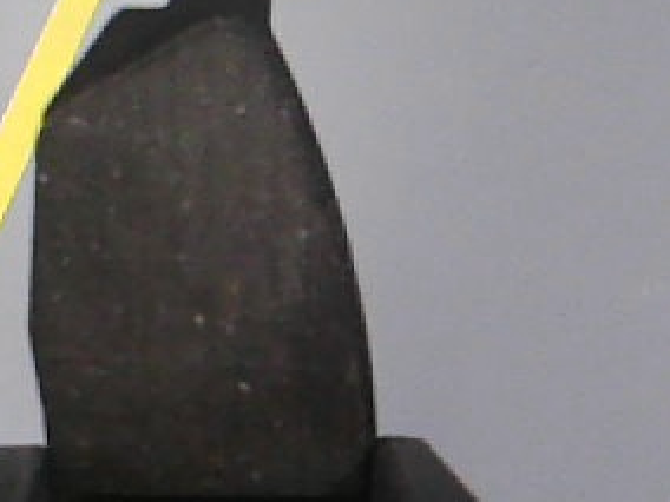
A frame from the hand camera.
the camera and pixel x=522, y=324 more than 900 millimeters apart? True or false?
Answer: true
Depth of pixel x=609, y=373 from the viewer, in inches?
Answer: About 46.6 inches from the camera.
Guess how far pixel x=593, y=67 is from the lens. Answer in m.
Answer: Roughly 1.399 meters from the viewpoint.
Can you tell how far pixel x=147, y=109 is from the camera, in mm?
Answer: 123 millimeters or so.
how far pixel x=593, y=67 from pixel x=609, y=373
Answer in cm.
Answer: Somewhere around 39.6 centimeters.
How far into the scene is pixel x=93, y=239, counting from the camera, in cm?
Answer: 12.2 centimeters, roughly.
